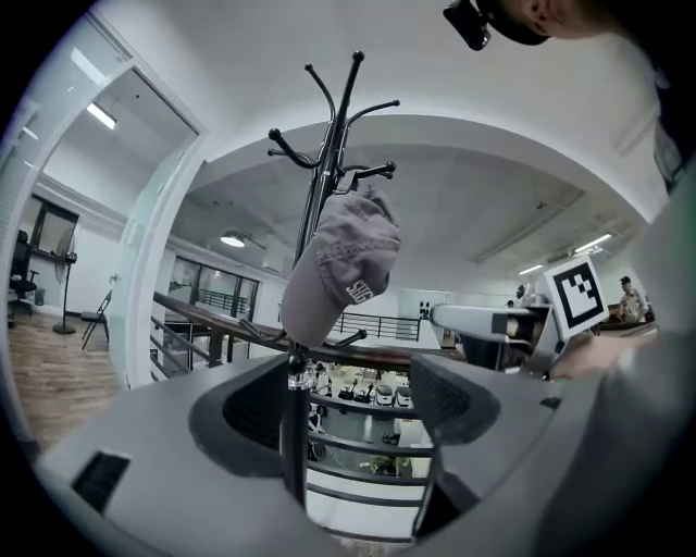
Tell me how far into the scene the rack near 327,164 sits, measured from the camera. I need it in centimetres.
28 cm

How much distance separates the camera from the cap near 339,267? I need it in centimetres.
19 cm

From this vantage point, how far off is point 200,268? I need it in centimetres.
369 cm

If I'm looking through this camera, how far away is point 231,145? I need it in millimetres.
934 mm

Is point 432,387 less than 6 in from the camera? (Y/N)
Y

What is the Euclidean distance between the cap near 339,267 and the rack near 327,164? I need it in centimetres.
23 cm

